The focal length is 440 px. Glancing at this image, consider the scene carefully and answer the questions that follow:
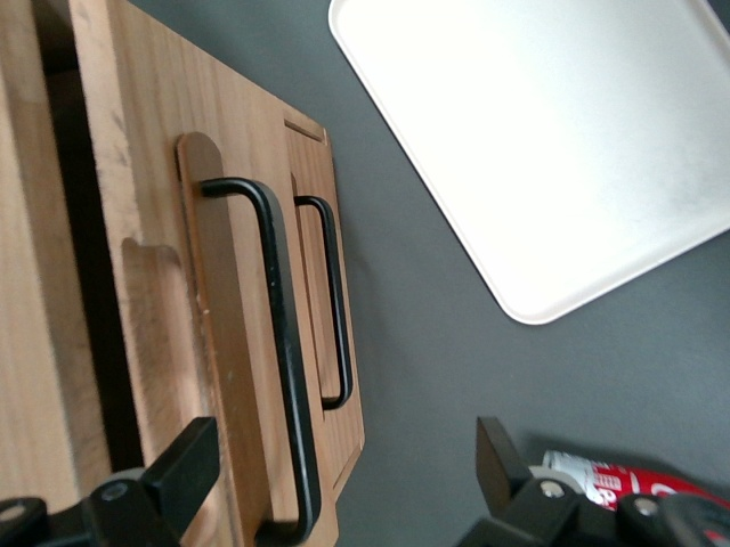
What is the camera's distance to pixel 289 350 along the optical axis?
0.192 m

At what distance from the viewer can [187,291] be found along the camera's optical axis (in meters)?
0.178

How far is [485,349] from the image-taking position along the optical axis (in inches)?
17.82

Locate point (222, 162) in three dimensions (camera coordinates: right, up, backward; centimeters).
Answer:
(-7.3, 5.6, -21.8)

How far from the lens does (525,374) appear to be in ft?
1.463

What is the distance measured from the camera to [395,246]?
463 mm

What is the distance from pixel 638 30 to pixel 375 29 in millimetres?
240

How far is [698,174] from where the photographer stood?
0.388 meters

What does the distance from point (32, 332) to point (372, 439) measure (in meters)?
0.387

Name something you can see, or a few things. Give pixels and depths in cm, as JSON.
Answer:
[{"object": "black handle", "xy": [281, 342], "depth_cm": 19.2}]

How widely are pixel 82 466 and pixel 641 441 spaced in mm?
465

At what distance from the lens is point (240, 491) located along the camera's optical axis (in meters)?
0.193

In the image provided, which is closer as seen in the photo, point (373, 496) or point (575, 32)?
point (575, 32)

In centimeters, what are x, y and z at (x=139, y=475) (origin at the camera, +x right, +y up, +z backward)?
(-5.7, -5.0, -10.8)

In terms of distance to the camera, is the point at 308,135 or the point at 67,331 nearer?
the point at 67,331

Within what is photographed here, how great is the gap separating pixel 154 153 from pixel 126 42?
40 millimetres

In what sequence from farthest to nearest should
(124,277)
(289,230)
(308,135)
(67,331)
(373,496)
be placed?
(373,496)
(308,135)
(289,230)
(67,331)
(124,277)

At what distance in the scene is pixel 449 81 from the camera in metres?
0.428
